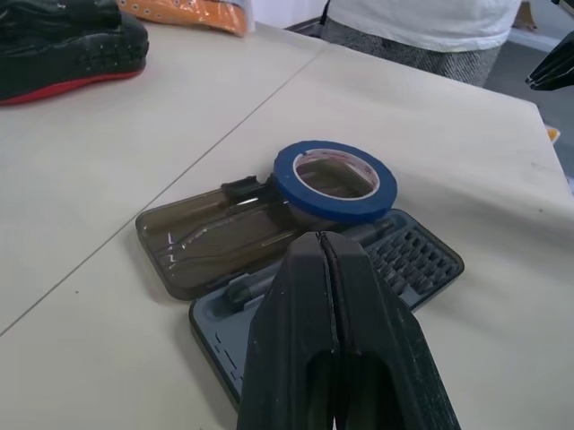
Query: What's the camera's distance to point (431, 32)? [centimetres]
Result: 75.6 cm.
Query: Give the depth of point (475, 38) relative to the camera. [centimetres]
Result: 74.9 cm.
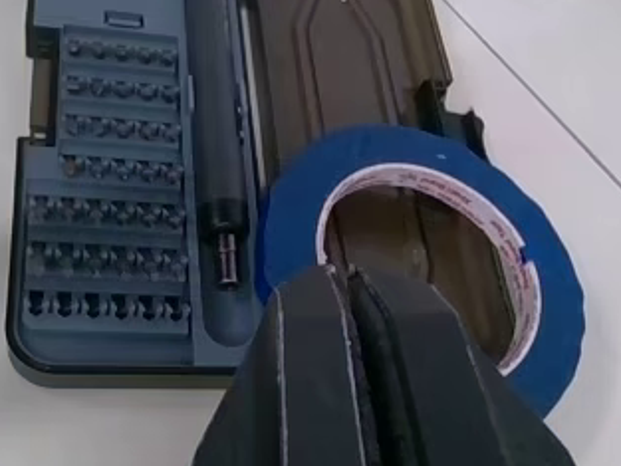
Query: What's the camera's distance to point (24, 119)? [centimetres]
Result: 25.9 cm.
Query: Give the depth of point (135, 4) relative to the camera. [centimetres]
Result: 28.8 cm.
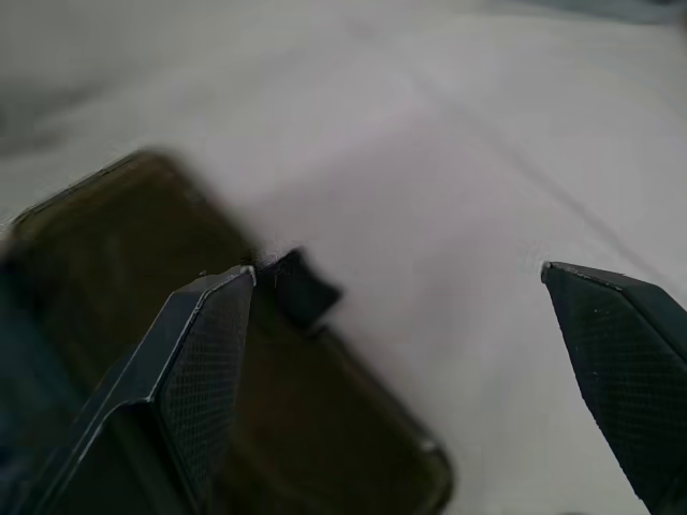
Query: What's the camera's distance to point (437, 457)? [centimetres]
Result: 16.4 cm.
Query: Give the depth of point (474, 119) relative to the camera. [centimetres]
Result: 28.1 cm.
